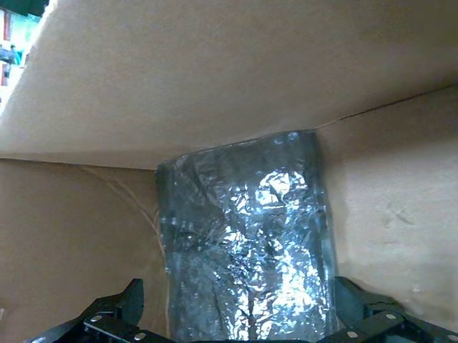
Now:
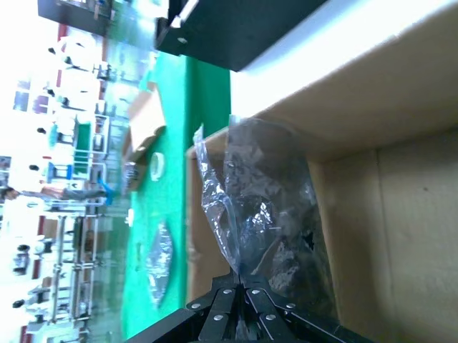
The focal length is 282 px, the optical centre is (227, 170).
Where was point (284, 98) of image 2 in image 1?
[35, 43]
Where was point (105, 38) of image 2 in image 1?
[5, 13]
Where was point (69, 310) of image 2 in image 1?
out of view
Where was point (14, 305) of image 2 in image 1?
out of view
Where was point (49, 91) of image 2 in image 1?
out of view
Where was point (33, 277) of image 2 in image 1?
out of view
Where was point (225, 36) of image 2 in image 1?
out of view
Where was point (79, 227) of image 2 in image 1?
out of view
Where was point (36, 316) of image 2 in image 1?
out of view
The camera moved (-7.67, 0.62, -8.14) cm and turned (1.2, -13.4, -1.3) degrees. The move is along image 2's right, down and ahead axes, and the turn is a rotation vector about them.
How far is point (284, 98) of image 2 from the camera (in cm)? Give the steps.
In image 1: (35, 43)
Lens distortion: small
Without the rotation = (35, 43) rotated by (-1.2, 13.4, 1.3) degrees = (123, 61)
Shift in x = 123 − 284 = -161 px
Pixels from centre = 123 − 227 = -104 px
Depth = (focal length × move right − pixels from centre × move ahead) ÷ shift = (282 × (-7.67) − (-104) × (-8.14)) ÷ (-161) = (-2162.94 − 846.56) ÷ (-161) = -3009.5 ÷ (-161) = 18.7 cm
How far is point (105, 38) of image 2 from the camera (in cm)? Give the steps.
In image 1: (5, 13)
Lens distortion: small
Without the rotation = (5, 13) rotated by (-1.2, 13.4, 1.3) degrees = (101, 37)
Shift in x = 101 − 105 = -4 px, too small to triangulate
Estimated depth ≈ 709.3 cm
